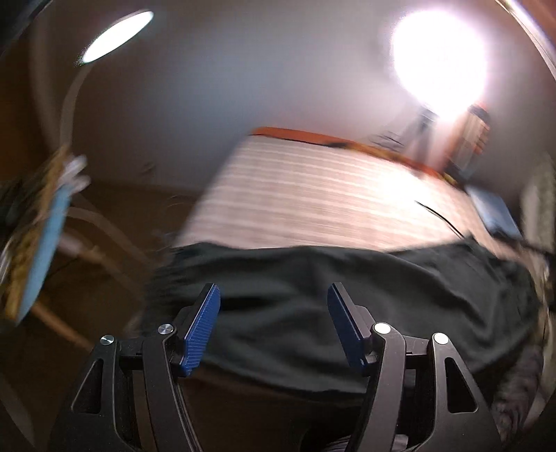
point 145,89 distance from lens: 0.552 metres
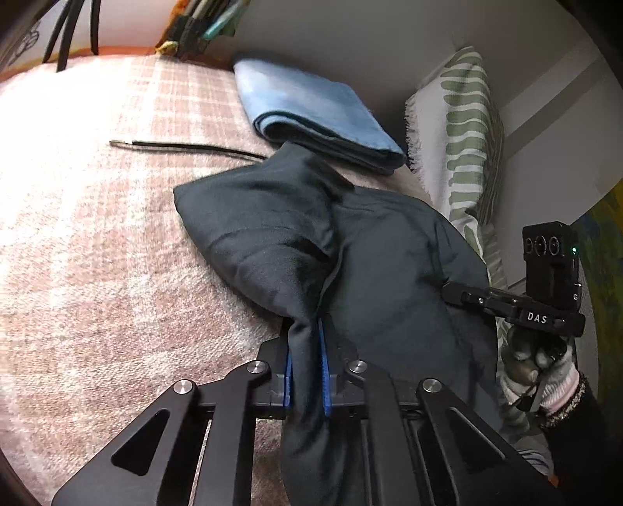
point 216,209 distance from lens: 0.118 metres
